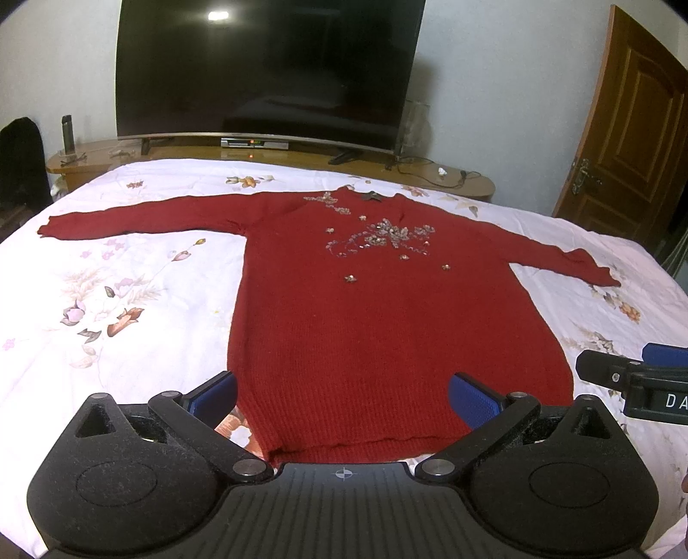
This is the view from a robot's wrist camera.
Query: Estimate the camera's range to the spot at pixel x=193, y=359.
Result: 307 millimeters
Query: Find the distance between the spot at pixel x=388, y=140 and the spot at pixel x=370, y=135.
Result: 68 millimeters
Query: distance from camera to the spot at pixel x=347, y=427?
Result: 272 millimeters
